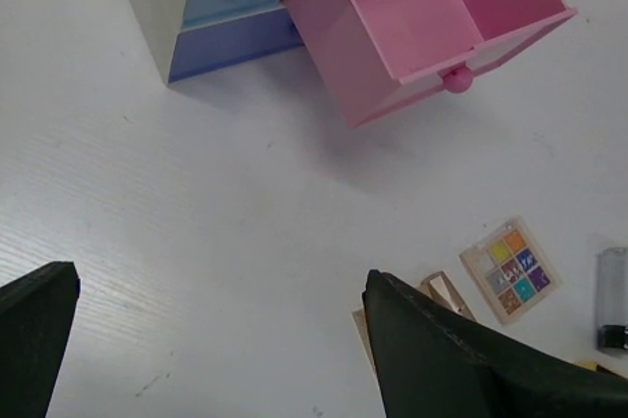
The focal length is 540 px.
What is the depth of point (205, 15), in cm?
35.1
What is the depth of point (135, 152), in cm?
41.4
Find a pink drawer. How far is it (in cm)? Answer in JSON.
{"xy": [410, 3], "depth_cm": 39.7}
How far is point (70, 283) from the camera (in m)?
0.149
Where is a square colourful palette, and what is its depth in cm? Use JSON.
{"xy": [507, 265], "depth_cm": 46.6}
